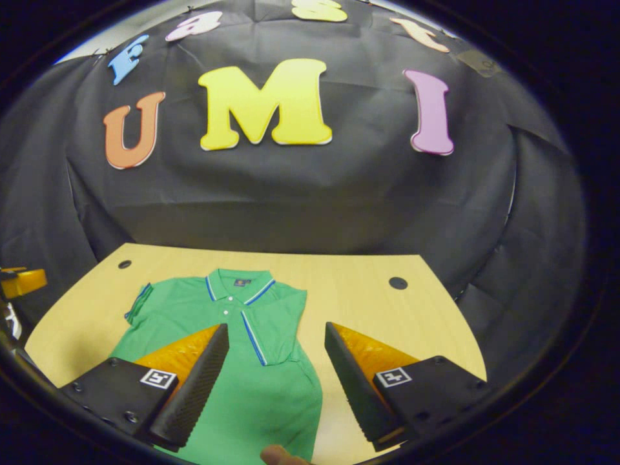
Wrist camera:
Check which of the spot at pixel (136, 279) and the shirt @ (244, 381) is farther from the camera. the spot at pixel (136, 279)
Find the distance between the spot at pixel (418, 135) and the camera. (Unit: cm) approximately 44.3 cm
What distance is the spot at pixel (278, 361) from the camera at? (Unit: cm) approximately 27.9 cm
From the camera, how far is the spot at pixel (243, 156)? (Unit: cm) approximately 48.9 cm
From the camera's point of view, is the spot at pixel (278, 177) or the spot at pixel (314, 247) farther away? the spot at pixel (314, 247)
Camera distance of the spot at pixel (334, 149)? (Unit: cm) approximately 48.1 cm
